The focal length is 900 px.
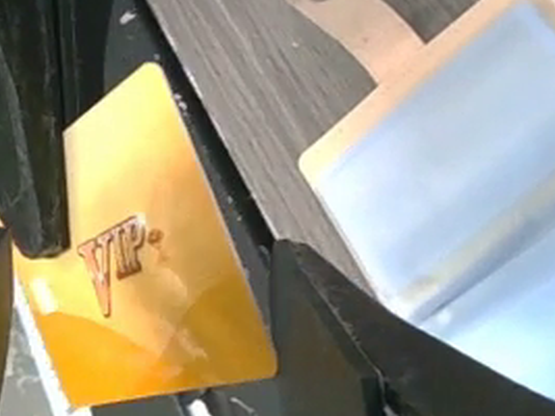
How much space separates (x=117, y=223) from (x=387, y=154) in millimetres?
166

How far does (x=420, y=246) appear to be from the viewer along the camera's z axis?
30.8 cm

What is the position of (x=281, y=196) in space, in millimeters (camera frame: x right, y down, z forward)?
(0, -5, 346)

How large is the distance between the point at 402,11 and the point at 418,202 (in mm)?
71

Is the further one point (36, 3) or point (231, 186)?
point (231, 186)

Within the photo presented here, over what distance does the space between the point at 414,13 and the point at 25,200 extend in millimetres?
191

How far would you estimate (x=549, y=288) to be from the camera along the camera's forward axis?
0.933ft

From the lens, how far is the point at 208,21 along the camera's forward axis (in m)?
0.376

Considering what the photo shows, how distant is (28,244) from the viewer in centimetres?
18.3

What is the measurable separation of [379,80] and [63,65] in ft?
0.580

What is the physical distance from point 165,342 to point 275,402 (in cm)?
17.4

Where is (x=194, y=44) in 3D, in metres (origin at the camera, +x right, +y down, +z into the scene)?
(-0.036, -0.070, 0.380)

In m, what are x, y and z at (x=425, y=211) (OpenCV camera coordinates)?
(0.048, 0.001, 0.309)

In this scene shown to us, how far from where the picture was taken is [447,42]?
31.2cm

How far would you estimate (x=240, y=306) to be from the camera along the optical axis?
0.510ft

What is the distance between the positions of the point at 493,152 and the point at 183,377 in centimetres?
16.4

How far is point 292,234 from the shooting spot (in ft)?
1.119

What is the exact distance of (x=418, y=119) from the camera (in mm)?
315

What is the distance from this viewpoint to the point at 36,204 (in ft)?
0.570

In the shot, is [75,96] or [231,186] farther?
[231,186]
